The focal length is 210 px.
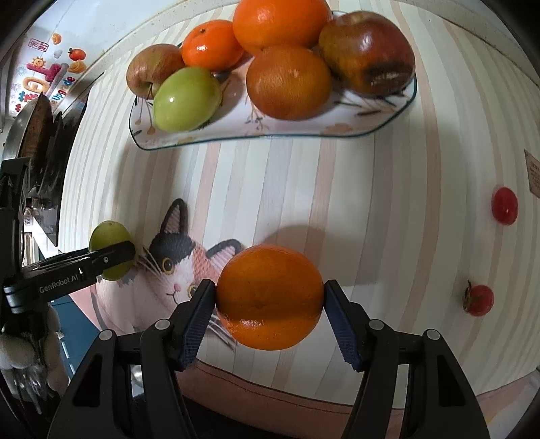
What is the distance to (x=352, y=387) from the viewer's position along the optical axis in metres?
0.129

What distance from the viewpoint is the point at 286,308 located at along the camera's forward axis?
9.5 centimetres

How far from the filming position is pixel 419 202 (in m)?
0.121

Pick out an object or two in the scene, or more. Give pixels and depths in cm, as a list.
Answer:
- orange (270, 290): 9.6 cm
- white plate (287, 130): 12.6 cm
- green fruit (108, 234): 16.2 cm

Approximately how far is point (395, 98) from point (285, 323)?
159 millimetres

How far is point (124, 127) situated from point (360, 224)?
1.049 feet

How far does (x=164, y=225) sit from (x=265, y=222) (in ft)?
0.342

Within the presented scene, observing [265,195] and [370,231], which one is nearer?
[370,231]

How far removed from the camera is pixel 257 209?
0.157m

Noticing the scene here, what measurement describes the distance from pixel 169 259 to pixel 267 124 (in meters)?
0.148

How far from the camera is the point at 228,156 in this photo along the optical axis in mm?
166

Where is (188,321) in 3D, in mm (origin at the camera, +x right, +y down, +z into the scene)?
(-32, 37, 73)

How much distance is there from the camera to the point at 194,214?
175 millimetres

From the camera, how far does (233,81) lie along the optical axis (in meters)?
0.159

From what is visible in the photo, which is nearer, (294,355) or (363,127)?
(363,127)

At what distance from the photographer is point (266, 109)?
11.6cm

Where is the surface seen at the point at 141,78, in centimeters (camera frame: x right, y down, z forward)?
(-12.2, -14.5, 13.3)

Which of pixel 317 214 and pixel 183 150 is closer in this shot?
pixel 317 214
